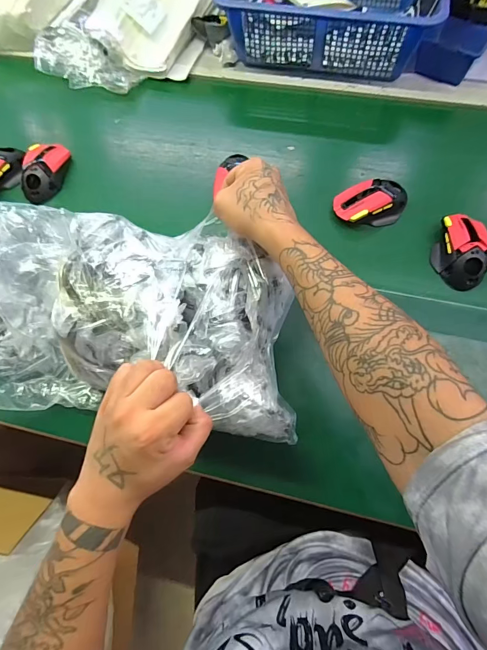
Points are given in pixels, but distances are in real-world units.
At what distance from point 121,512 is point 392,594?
314mm

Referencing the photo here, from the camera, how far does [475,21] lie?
0.634 m

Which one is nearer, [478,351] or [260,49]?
[478,351]

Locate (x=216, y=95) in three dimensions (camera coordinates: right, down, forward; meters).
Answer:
(-0.056, -0.466, 0.736)

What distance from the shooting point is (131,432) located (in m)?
0.288

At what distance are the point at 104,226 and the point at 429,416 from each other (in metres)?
0.365

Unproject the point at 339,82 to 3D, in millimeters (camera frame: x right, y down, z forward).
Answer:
(177, -446, 670)

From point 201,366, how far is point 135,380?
0.216 ft

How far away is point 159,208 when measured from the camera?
0.609m

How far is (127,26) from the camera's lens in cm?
67.6

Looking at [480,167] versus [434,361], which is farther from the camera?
[480,167]

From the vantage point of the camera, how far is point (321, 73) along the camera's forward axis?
668 mm

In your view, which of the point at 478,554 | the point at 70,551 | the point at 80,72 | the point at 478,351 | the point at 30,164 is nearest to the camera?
the point at 478,554

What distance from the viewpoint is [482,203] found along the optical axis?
4.966ft

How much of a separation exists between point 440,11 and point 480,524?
2.307ft

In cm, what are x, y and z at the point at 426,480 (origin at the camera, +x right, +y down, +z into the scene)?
(12.7, 10.7, 25.1)

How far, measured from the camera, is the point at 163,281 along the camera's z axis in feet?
1.306

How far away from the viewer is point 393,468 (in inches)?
10.95

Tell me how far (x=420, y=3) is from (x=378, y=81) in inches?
5.58

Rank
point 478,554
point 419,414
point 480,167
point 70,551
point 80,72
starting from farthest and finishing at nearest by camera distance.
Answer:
point 480,167 > point 80,72 > point 70,551 > point 419,414 > point 478,554

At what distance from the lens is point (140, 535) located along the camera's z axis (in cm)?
102.0

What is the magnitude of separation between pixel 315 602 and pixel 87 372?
0.330m
